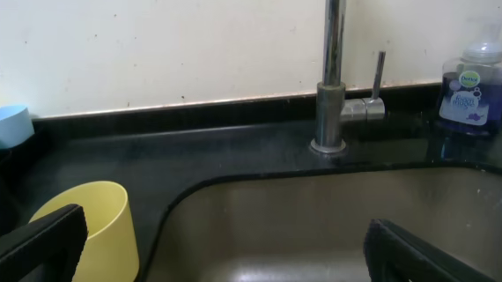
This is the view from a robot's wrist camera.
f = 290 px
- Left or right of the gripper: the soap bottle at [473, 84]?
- right
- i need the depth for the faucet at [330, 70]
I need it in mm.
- approx. 368 mm
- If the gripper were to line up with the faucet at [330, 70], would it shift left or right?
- right
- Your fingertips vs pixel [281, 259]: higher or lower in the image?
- higher
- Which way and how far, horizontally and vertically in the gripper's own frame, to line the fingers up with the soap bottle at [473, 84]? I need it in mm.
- right 326 mm and down 56 mm
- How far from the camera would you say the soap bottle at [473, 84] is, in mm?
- approx. 383 mm
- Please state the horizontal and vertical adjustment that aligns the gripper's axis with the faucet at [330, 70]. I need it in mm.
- right 129 mm and down 35 mm
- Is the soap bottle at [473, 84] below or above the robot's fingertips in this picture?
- above
